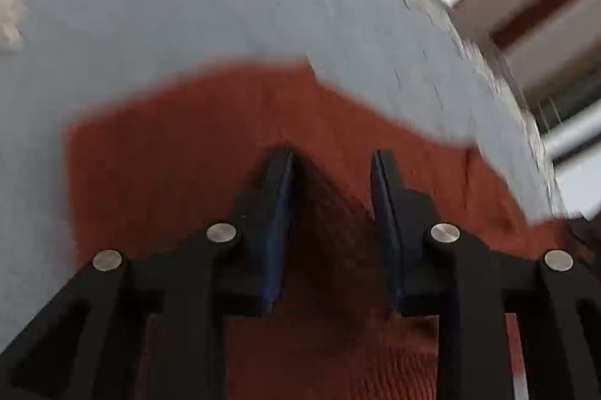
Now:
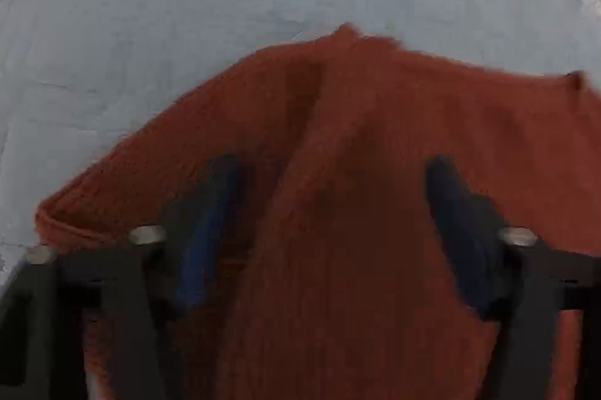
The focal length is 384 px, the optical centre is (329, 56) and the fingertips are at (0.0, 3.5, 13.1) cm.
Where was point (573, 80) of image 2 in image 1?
[469, 149]
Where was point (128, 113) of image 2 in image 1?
[138, 82]
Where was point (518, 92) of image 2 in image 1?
[423, 144]
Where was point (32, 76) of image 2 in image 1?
[60, 29]
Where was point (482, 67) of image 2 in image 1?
[396, 118]
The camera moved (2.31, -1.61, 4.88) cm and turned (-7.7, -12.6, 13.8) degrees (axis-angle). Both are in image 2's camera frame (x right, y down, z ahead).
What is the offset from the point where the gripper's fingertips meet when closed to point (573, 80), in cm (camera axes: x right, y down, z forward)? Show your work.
Same point in image 1: (469, 149)
Lens distortion: significant, but it mostly cancels in the depth
Corrected for the turn = (469, 149) rotated by (7.7, 12.6, -13.8) degrees = (585, 54)
Disparity in y = 54 − 80 = -26 px
Pixels from centre = 54 − 56 = -2 px
Depth = (focal length × move down − pixels from centre × move ahead) / disparity = (384 × (-1.61) − (-2) × 4.88) / (-26) = (-618.24 − (-9.76)) / (-26) = -608.48 / (-26) = 23.4 cm
Right of the camera ≈ 17.5 cm
Down from the camera ≈ 1.7 cm
Offset = (right, down, depth) − fingertips = (17.5, 1.7, 23.4) − (0.0, 3.5, 13.1) = (17.5, -1.8, 10.3) cm
If I closed now, would that point be between the fingertips? no
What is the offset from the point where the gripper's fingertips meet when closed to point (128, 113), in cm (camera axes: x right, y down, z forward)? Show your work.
Same point in image 1: (138, 82)
Lens distortion: significant, but it mostly cancels in the depth
Corrected for the turn = (138, 82) rotated by (7.7, 12.6, -13.8) degrees = (239, 62)
Disparity in x = 239 − 128 = 111 px
Pixels from centre = 239 − 329 = -90 px
Depth = (focal length × move right − pixels from centre × move ahead) / disparity = (384 × 2.31 − (-90) × 4.88) / 111 = (887.04 − (-439.2)) / 111 = 1326.24 / 111 = 11.9 cm
Right of the camera ≈ -7.0 cm
Down from the camera ≈ 2.0 cm
Offset = (right, down, depth) − fingertips = (-7.0, 2.0, 11.9) − (0.0, 3.5, 13.1) = (-7.0, -1.5, -1.2) cm
If I closed now, would that point be between the fingertips? no
